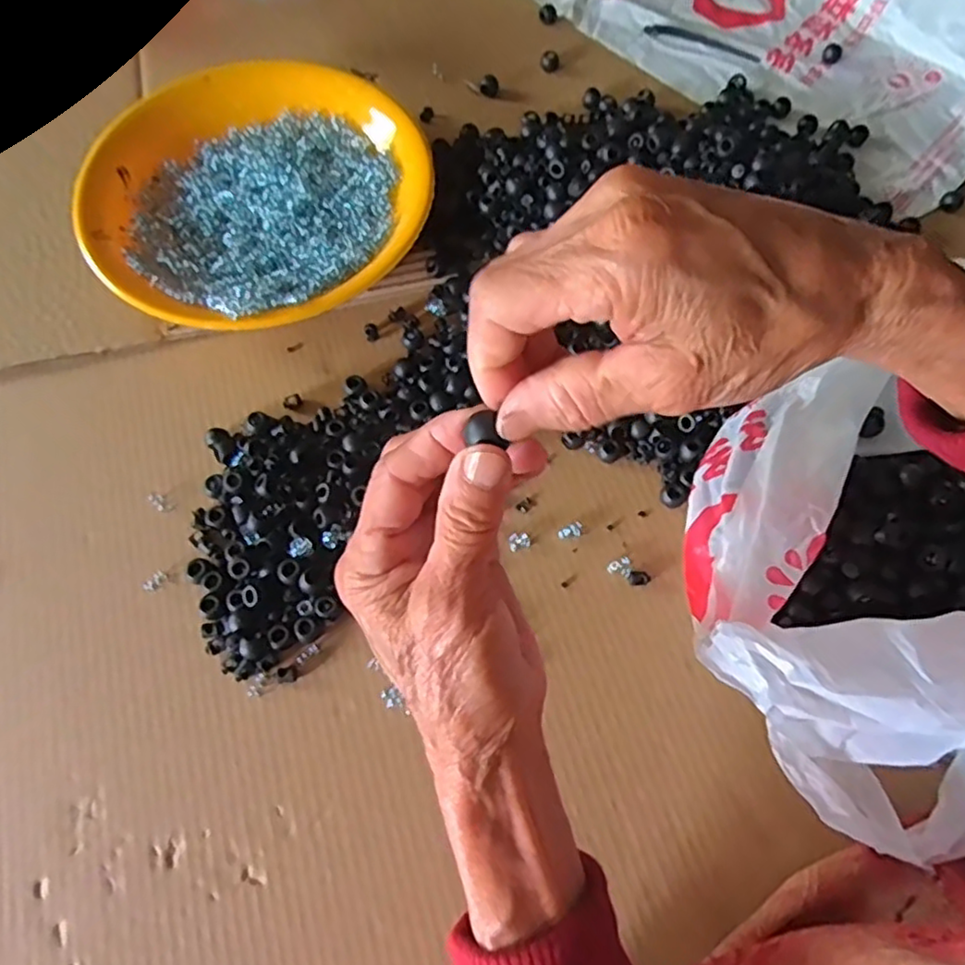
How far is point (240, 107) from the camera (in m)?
0.465
